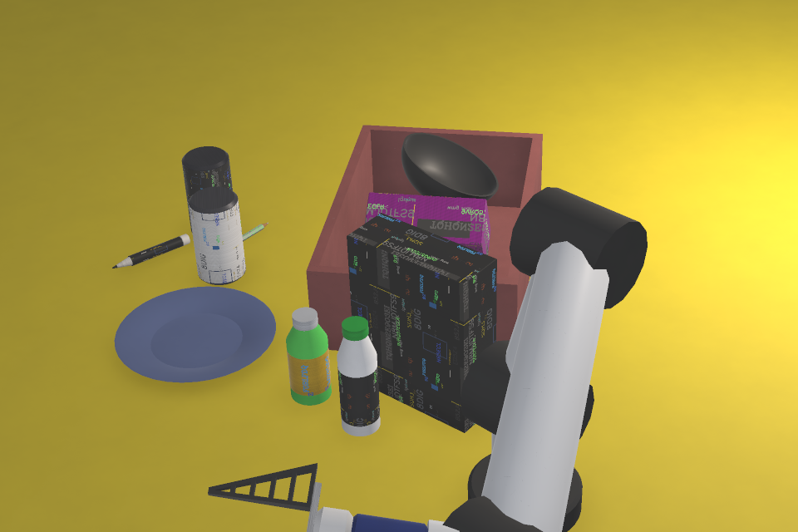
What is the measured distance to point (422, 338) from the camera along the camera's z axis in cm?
161.8

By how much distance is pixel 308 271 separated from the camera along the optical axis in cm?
172.8

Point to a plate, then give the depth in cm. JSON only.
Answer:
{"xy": [194, 334], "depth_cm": 182.2}

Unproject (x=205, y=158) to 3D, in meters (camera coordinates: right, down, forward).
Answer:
(-0.270, -0.150, 1.967)

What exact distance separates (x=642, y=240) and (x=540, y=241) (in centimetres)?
10.4

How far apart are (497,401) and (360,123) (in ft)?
3.143

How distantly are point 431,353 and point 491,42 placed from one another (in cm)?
105.4

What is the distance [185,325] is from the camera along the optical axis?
72.41 inches

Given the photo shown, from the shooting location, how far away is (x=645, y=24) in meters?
2.581

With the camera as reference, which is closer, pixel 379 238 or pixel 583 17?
pixel 379 238

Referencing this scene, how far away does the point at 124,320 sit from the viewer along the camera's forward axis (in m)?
1.832

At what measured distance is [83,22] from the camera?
2.672m

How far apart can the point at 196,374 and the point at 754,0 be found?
4.744 ft

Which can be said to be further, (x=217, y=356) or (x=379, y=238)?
(x=217, y=356)

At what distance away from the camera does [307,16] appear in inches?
104.76

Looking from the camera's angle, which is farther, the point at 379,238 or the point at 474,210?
the point at 474,210

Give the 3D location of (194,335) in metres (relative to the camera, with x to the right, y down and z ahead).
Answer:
(-0.264, 0.090, 1.820)

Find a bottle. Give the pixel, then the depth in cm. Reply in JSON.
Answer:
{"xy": [358, 379], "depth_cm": 160.3}

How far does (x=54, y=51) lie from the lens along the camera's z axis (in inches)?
100.96
